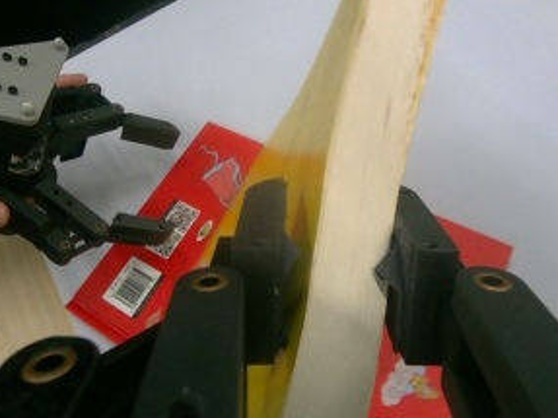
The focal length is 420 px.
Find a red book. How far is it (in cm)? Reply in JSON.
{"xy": [119, 302], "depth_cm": 28.1}
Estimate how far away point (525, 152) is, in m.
0.312
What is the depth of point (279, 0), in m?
0.426
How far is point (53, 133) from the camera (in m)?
0.265
